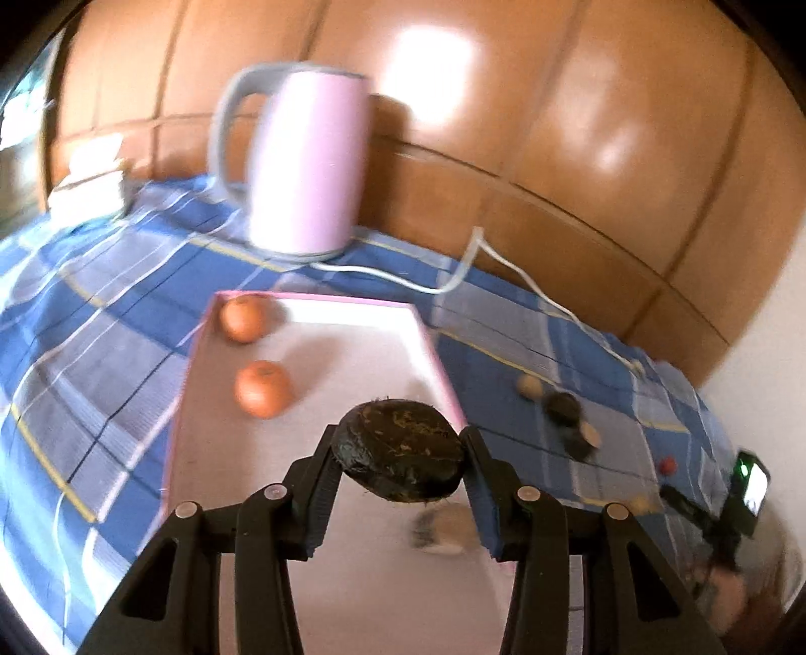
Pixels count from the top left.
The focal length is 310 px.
Let's figure out how wide the dark round fruit at x=398, y=449 is.
Options: 3.4 inches | 0.8 inches | 7.2 inches | 1.6 inches
1.6 inches

